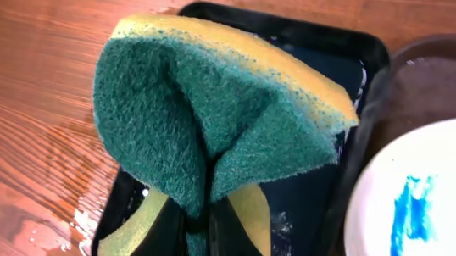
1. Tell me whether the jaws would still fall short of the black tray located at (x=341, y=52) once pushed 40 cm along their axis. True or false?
False.
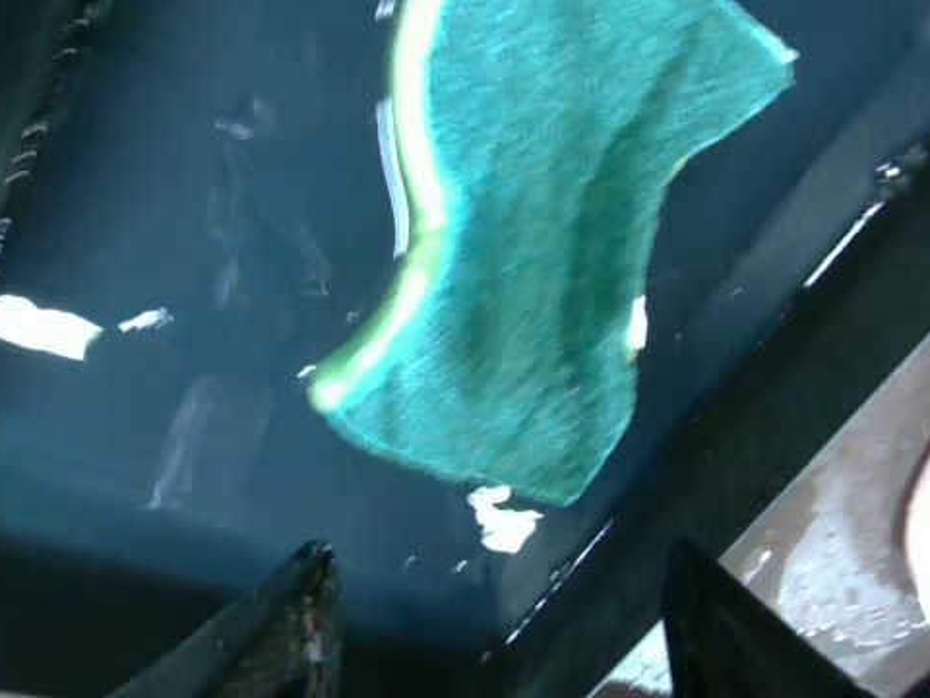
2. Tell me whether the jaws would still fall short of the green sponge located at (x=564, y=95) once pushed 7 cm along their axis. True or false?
False.
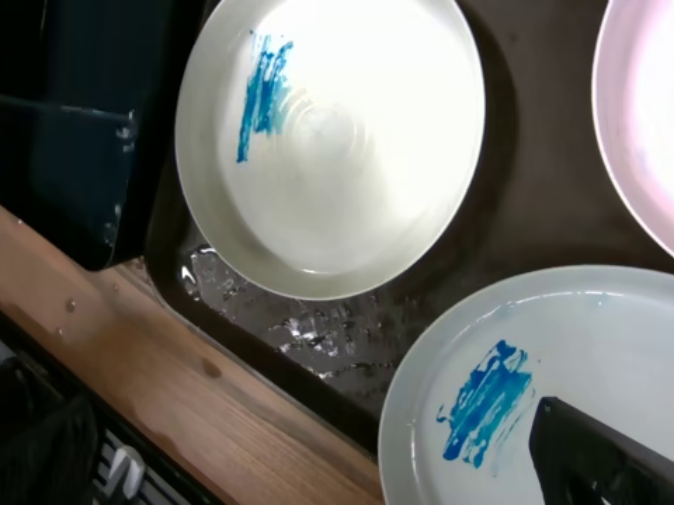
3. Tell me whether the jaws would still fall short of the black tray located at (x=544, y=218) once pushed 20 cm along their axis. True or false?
False.
